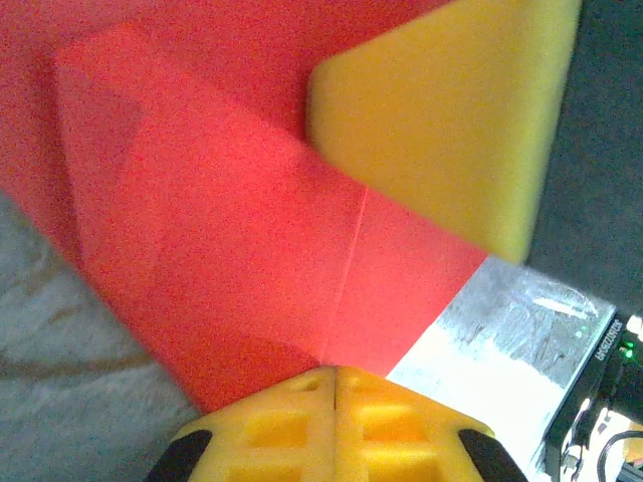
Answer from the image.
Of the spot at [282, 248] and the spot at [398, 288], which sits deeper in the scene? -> The spot at [398, 288]
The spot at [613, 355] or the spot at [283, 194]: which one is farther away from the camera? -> The spot at [613, 355]
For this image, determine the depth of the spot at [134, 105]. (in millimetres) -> 52 mm
